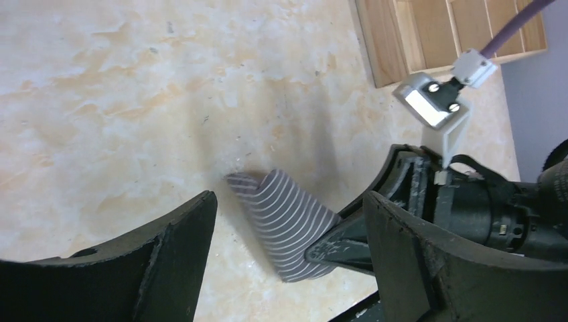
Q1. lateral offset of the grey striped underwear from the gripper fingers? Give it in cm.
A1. right by 0.2 cm

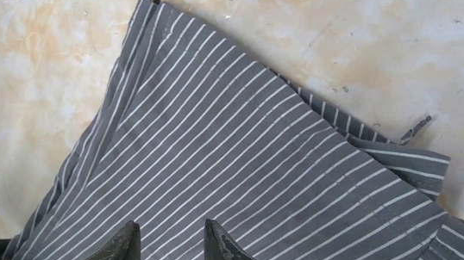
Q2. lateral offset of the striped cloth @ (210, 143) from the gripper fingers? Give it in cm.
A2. right by 2.1 cm

